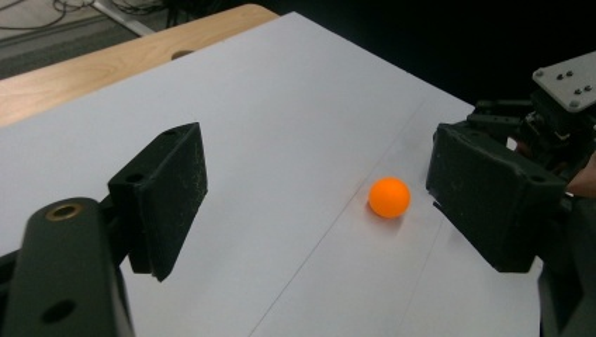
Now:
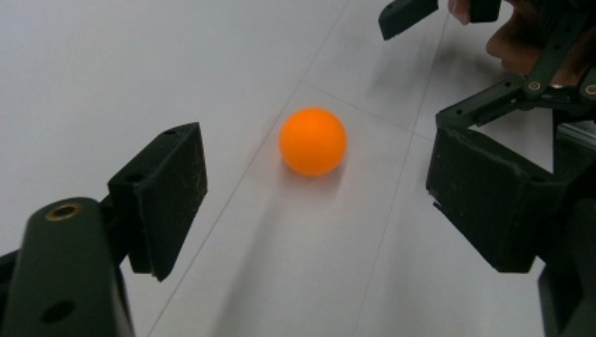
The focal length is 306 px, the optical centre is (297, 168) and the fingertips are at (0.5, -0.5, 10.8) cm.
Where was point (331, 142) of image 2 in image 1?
[401, 198]
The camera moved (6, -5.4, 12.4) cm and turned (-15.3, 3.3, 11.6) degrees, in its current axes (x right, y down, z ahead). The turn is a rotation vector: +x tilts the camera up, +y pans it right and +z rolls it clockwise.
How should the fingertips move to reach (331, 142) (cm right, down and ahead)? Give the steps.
In image 1: (401, 198)
Lens distortion: small
Corrected for the turn = (401, 198) rotated by (15.3, -3.3, -11.6) degrees = (379, 96)
Disparity in x = 379 − 331 = 48 px
Pixels from centre = 379 − 297 = 82 px
Depth = (focal length × move right − pixels from centre × move ahead) / disparity = (306 × 6 − 82 × 12.4) / 48 = (1836 − 1016.8) / 48 = 819.2 / 48 = 17.1 cm
Right of the camera = (x − centre x) × depth / focal length = (331 − 297) × 17.1 / 306 = 1.9 cm
Down from the camera = (y − centre y) × depth / focal length = (142 − 168) × 17.1 / 306 = -1.5 cm
From the fingertips = (right, down, depth) − fingertips = (1.9, -1.5, 17.1) − (0.5, -0.5, 10.8) = (1.4, -1.0, 6.3) cm
Between the fingers? no
